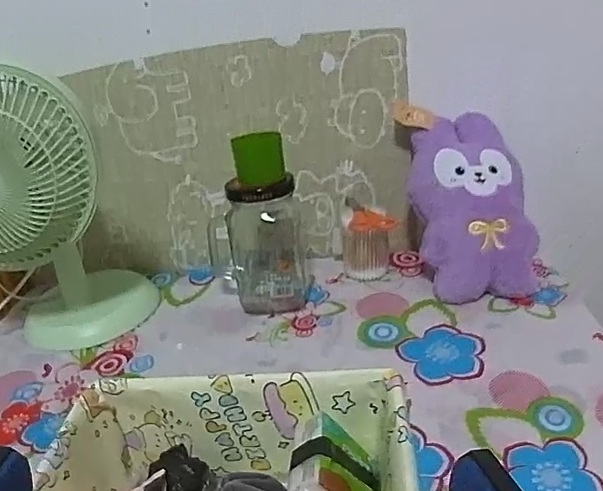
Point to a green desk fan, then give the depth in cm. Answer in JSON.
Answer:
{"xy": [2, 197], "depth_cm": 43.3}

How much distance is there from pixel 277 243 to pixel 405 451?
13.02 inches

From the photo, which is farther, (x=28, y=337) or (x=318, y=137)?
(x=318, y=137)

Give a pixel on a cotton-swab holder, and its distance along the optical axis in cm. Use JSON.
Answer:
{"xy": [367, 245], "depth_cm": 61.3}

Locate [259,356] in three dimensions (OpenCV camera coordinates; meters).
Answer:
(-0.040, 0.106, 0.507)

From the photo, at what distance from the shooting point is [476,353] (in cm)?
47.3

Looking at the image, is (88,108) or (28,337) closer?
(28,337)

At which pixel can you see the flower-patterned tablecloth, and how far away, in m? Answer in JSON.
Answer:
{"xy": [547, 405], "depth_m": 0.394}

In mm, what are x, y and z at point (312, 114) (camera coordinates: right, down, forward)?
(15, -161, 642)

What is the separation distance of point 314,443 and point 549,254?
0.561 metres

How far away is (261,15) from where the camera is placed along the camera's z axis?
595 millimetres

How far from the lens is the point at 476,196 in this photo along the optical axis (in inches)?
21.84

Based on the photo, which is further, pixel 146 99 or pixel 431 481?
pixel 146 99

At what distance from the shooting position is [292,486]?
0.250 m

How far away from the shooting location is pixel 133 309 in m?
0.596

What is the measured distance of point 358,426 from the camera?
0.312 m

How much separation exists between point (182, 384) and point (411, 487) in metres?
0.155

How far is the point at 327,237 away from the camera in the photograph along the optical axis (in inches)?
27.60

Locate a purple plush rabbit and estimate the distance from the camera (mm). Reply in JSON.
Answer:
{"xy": [478, 214], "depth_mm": 550}

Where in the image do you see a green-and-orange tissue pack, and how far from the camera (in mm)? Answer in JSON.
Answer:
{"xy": [335, 479], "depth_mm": 253}

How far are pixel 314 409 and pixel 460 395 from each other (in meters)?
0.170

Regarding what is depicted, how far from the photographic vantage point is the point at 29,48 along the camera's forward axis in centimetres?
59.8
